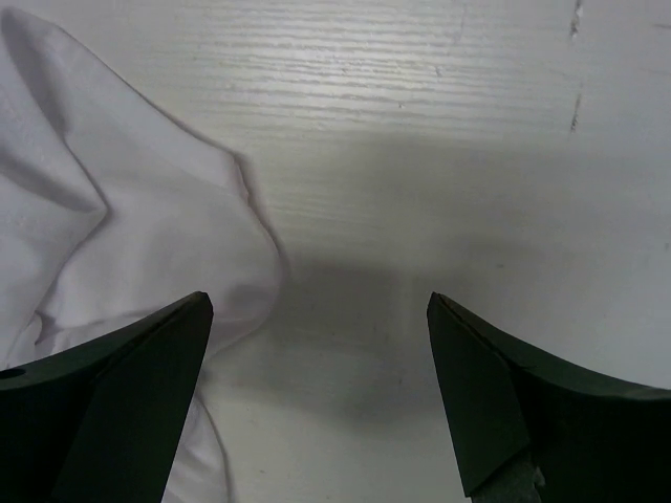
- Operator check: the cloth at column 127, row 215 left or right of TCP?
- I'd say left.
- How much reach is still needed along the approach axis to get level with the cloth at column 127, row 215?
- 4.5 centimetres ahead.
